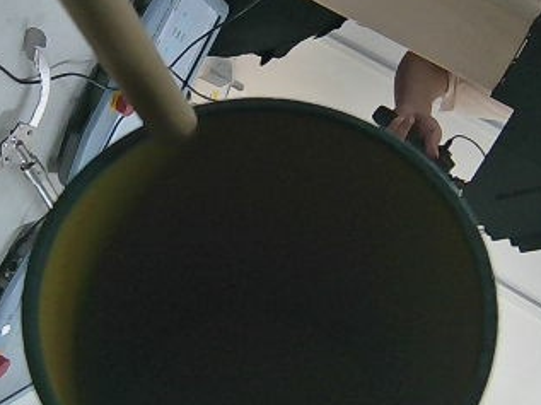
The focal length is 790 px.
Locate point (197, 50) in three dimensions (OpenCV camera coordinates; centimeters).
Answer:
(-9.7, -20.1, 105.2)

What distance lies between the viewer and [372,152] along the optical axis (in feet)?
0.445

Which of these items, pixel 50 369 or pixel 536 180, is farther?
pixel 536 180

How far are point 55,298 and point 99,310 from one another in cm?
3.2

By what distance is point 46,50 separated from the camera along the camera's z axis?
0.797 m

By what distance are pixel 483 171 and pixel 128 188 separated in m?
0.900

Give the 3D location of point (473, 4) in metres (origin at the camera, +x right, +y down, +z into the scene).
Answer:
(0.231, -0.225, 0.920)

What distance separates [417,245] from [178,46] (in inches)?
35.22

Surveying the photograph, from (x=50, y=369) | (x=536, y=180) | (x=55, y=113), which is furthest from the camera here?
(x=536, y=180)

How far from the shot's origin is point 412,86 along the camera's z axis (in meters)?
1.340

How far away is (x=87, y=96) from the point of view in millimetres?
921

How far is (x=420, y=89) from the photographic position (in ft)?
4.373

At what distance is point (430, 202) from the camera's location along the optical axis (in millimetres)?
131

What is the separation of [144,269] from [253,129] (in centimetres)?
4.1

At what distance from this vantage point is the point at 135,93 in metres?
0.119

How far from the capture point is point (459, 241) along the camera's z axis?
0.128 metres

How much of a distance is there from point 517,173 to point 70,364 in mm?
906

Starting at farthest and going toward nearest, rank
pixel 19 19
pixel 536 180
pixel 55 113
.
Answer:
pixel 536 180
pixel 55 113
pixel 19 19

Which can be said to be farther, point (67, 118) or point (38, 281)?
point (67, 118)

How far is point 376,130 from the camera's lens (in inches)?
5.23

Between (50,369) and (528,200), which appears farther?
(528,200)

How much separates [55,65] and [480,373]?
77.1cm

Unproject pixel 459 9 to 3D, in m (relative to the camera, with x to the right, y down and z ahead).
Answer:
(0.217, -0.222, 0.929)
